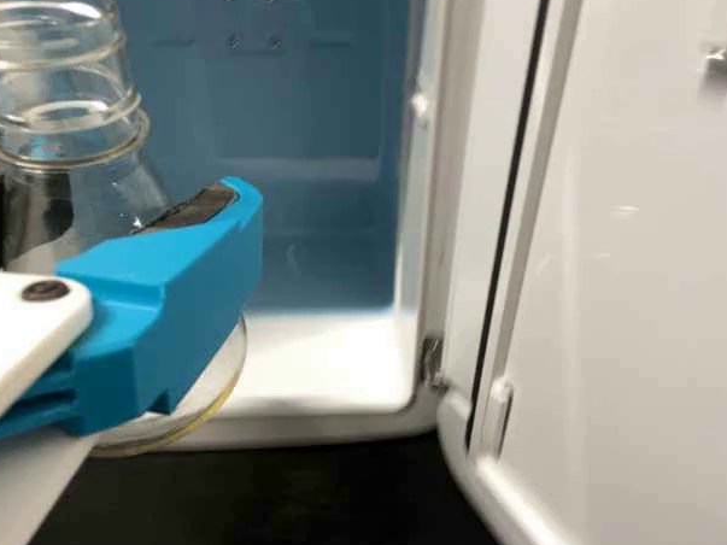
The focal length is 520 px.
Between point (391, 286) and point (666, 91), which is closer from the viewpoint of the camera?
point (666, 91)

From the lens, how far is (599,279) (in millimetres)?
171

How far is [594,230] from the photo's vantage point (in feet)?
0.557

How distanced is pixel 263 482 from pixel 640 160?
226mm

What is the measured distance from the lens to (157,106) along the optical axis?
0.410 meters

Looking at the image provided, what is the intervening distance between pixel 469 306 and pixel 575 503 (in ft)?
0.288

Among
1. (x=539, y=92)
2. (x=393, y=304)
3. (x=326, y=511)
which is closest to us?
(x=539, y=92)

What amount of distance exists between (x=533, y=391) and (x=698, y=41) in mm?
134

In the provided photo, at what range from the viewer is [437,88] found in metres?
0.219

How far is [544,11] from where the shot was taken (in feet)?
0.562

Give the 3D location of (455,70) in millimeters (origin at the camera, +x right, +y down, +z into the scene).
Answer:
(37, -82, 213)

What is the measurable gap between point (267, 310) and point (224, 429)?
9.3 centimetres

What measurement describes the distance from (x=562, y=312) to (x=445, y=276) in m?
0.075

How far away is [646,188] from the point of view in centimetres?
14.9

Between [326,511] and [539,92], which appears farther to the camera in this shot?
[326,511]

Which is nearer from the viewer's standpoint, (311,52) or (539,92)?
(539,92)

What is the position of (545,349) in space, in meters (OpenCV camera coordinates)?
(0.070, 0.029, 0.202)

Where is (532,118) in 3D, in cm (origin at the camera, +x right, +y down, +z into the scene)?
(5.9, -5.4, 18.3)

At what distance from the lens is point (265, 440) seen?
0.958 feet

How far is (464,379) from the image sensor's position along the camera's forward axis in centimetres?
25.3

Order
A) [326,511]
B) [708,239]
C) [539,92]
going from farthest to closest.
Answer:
[326,511]
[539,92]
[708,239]

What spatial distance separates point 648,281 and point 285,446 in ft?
0.688

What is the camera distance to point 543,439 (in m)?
0.209
